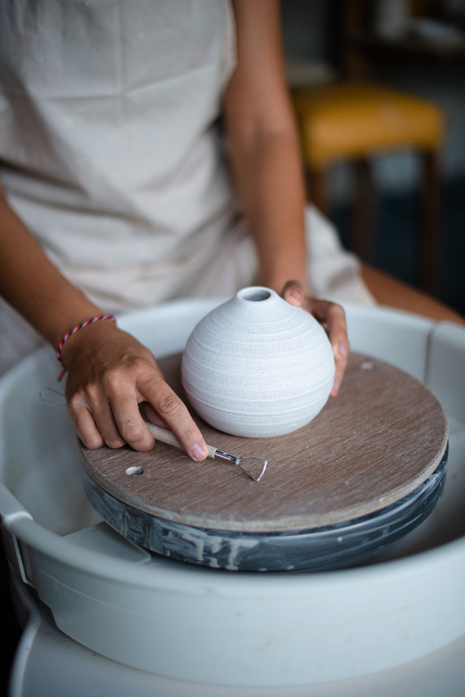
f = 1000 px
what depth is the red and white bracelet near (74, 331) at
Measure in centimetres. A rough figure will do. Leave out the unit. 82
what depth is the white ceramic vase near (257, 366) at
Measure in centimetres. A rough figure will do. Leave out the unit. 73
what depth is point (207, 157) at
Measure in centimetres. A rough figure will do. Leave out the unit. 109
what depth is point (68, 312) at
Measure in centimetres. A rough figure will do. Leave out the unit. 84
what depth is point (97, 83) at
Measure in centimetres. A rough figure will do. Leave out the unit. 95
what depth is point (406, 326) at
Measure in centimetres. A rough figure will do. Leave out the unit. 99
